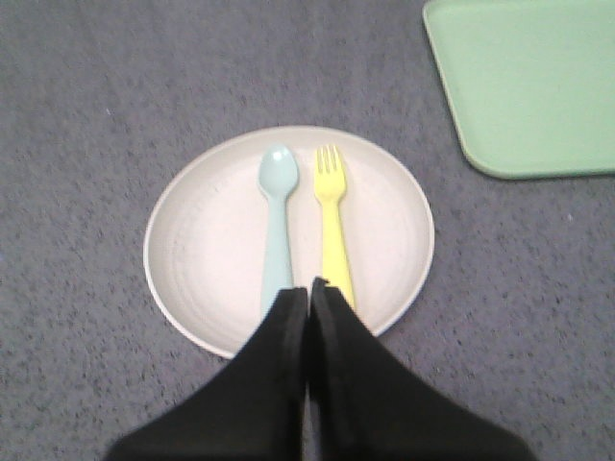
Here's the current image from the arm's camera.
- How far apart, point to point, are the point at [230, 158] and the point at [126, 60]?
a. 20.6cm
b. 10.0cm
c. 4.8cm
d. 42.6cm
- a
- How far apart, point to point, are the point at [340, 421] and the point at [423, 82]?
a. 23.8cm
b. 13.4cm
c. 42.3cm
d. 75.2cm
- c
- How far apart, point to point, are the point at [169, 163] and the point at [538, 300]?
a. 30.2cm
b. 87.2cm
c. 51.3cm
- a
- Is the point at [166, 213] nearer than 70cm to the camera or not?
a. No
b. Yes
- b
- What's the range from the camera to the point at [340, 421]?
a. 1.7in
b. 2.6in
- b
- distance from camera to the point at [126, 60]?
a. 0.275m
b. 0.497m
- b
